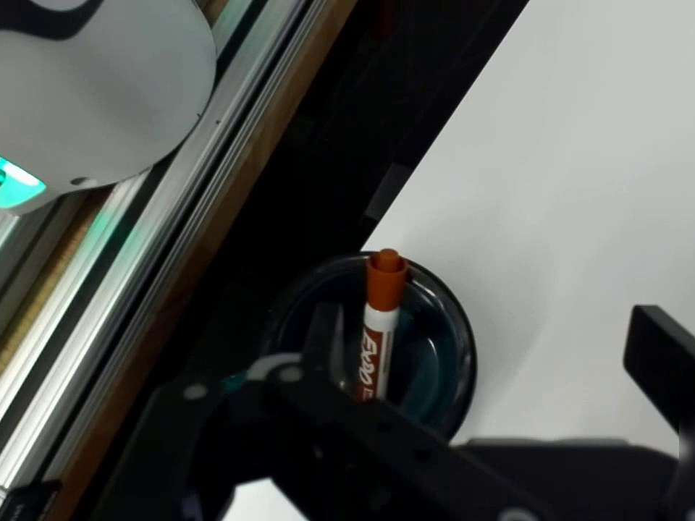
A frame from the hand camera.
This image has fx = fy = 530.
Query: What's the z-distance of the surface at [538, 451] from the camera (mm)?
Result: 93 mm.
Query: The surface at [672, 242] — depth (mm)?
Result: 331 mm.
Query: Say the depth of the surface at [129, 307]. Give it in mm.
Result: 300 mm.
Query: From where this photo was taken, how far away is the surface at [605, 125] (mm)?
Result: 356 mm.
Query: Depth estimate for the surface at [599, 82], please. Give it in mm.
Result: 364 mm.
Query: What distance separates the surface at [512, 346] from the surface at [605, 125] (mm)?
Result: 167 mm.
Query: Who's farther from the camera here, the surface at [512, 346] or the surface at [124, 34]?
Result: The surface at [512, 346].
